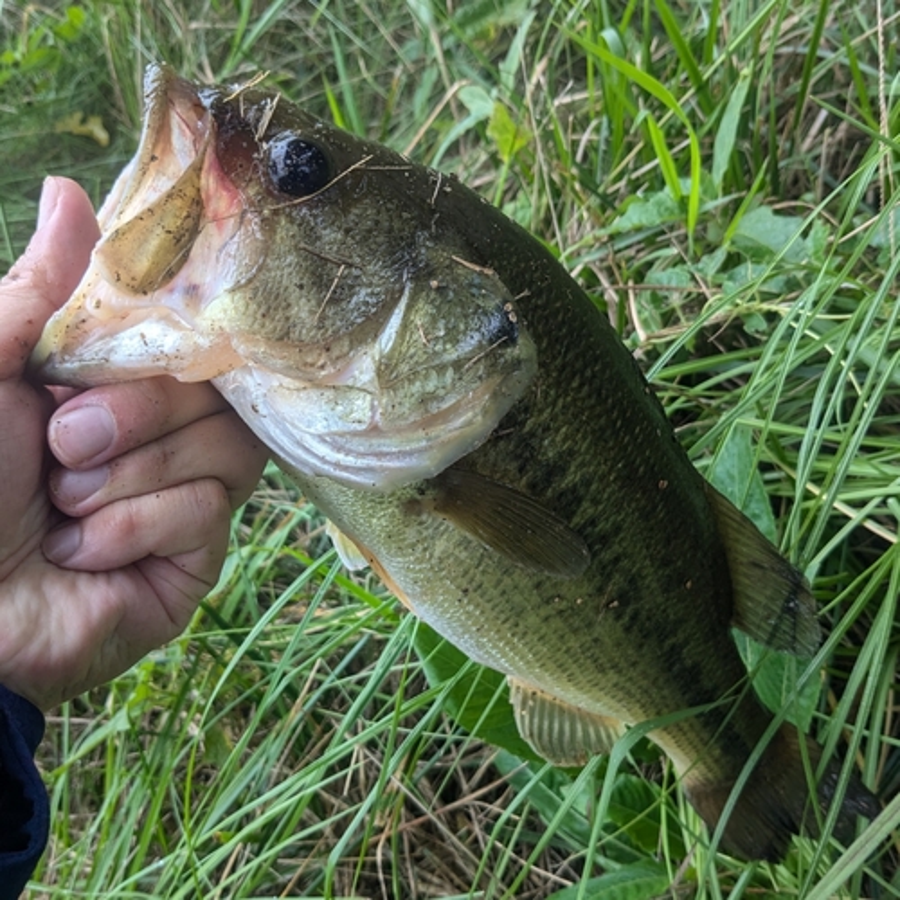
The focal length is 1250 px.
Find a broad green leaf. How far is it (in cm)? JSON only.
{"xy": [470, 692], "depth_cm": 45.3}
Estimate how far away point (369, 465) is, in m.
0.351
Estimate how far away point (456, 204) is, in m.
0.363
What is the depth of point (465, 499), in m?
0.366
